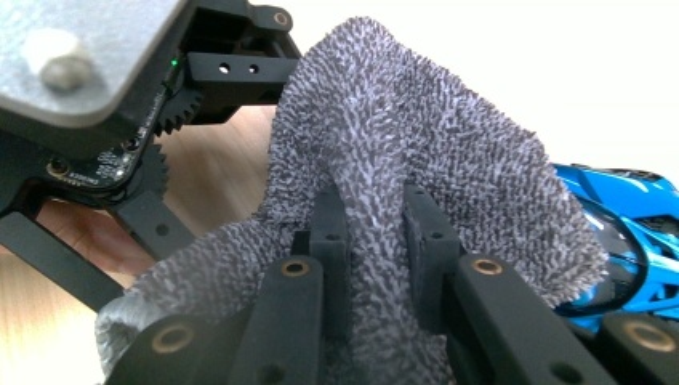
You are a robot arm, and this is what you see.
Question: Which lies at the greater depth: the spot at (370, 85) or the spot at (647, 239)?
A) the spot at (370, 85)
B) the spot at (647, 239)
Answer: B) the spot at (647, 239)

Question: Depth reading at the fluffy grey cloth at (417, 121)?
A) 29 cm
B) 17 cm
C) 6 cm
D) 10 cm
Answer: D) 10 cm

Question: How far from the camera would you say the spot at (490, 31) is?
A) 84 cm
B) 19 cm
C) 39 cm
Answer: B) 19 cm

Question: Estimate how far from the lens the spot at (274, 206) is.
A) 9 cm
B) 5 cm
C) 3 cm
D) 2 cm
Answer: A) 9 cm

Question: At what distance from the camera does the spot at (202, 153) appear?
A) 12 cm
B) 27 cm
C) 41 cm
D) 18 cm
Answer: D) 18 cm

Question: Find the depth of the spot at (537, 111).
A) 16 cm
B) 27 cm
Answer: A) 16 cm

Question: Depth reading at the spot at (429, 295)?
A) 7 cm
B) 5 cm
C) 3 cm
D) 2 cm
Answer: A) 7 cm

